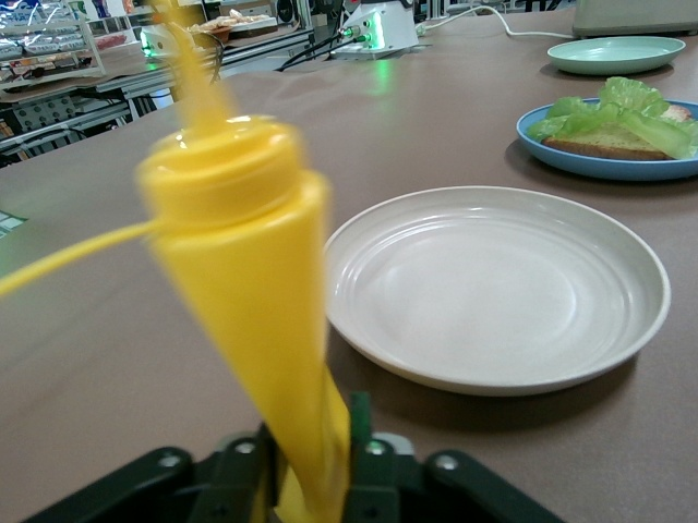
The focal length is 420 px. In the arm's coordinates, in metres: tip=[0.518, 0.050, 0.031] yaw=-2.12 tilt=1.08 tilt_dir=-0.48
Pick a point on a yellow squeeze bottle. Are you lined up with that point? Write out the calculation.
Yellow squeeze bottle: at (233, 196)
Spot straight below the gripper: (337, 464)
Offset right in the image: about 0.004 m
Offset up in the image: about -0.029 m (measured in the arm's xy plane; from this camera angle, the point appears above the landing spot)
Image right, in the arm's axes = (cos(yaw), sin(yaw)) = (cos(-2.12), sin(-2.12)) = (-0.522, -0.853)
Image up, in the arm's axes = (-sin(yaw), cos(yaw)) = (0.853, -0.522)
Move = offset right * image right + offset up * image up = 0.004 * (-0.522, -0.853) + (-0.029) * (0.853, -0.522) = (-0.027, 0.012) m
Target = tip + move = (0.518, 0.050) + (-0.027, 0.012) = (0.491, 0.062) m
Length of the move = sqrt((-0.027)^2 + 0.012^2) = 0.030 m
Lined up (within 0.02 m)? 0.030 >= 0.02, so no
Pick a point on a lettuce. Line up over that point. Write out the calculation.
Lettuce: at (628, 104)
Spot straight below the gripper: (337, 464)
Offset right in the image: about 0.283 m
Offset up in the image: about 0.312 m
Image right, in the arm's axes = (cos(yaw), sin(yaw)) = (cos(-2.12), sin(-2.12)) = (-0.522, -0.853)
Image up, in the arm's axes = (-sin(yaw), cos(yaw)) = (0.853, -0.522)
Move = offset right * image right + offset up * image up = 0.283 * (-0.522, -0.853) + 0.312 * (0.853, -0.522) = (0.118, -0.404) m
Target = tip + move = (0.518, 0.050) + (0.118, -0.404) = (0.636, -0.354) m
Length of the move = sqrt(0.118^2 + (-0.404)^2) = 0.421 m
Lined up already (within 0.02 m)? 0.421 >= 0.02, so no
